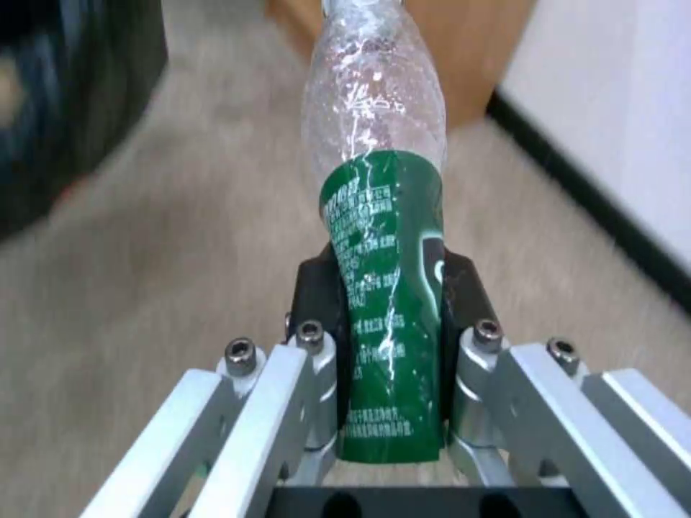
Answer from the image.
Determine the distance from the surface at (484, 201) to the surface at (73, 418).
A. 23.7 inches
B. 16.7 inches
A.
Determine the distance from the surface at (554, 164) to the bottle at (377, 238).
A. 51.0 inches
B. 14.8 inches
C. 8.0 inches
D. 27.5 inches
D.
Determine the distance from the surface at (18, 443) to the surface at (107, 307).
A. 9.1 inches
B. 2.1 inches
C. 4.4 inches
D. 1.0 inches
C.
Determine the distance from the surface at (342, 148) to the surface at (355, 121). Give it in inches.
0.3 inches.
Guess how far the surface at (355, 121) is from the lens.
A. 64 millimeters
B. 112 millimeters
B.
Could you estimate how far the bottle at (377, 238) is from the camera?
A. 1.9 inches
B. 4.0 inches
B.
